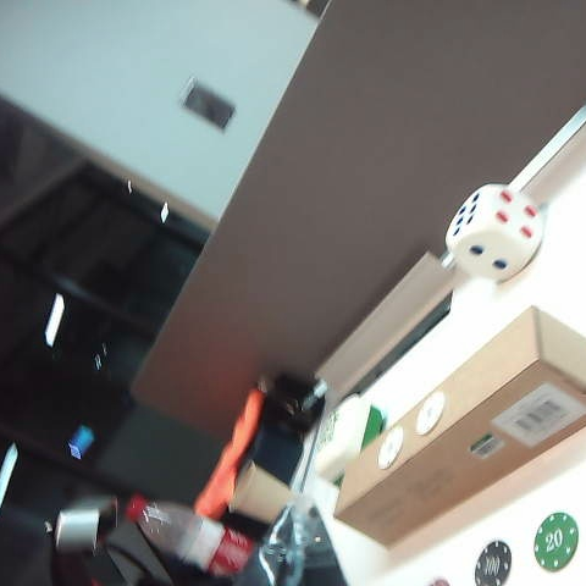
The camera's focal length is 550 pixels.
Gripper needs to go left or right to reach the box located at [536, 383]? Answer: right
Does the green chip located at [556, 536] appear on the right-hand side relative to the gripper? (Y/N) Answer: Y
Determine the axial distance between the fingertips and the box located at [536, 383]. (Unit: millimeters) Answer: 241 mm
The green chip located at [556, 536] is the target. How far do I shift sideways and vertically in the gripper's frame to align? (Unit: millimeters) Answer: 141 mm right, then 251 mm down
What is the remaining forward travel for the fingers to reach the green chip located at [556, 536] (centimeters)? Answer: 17.2 cm
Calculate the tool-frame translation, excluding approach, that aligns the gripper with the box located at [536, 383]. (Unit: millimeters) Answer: 133 mm right, then 179 mm down
